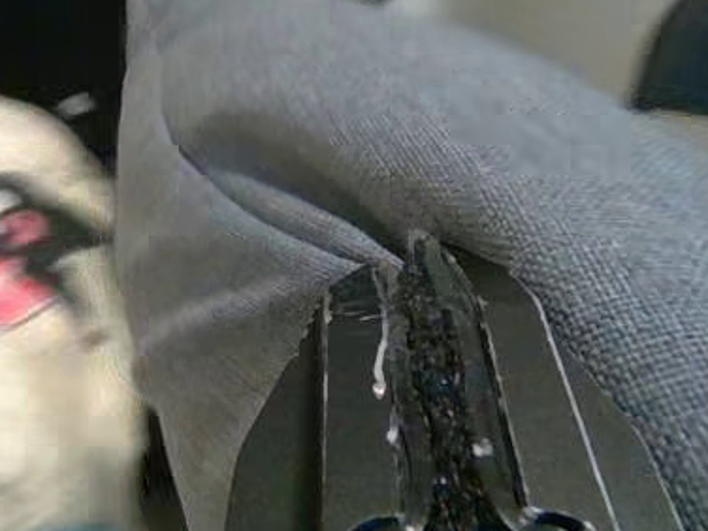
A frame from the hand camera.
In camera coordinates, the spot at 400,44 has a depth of 15.8 cm.
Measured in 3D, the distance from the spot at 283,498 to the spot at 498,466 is 1.8 cm.
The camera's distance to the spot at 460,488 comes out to 6.7 cm.
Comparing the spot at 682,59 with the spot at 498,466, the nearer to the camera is the spot at 498,466.
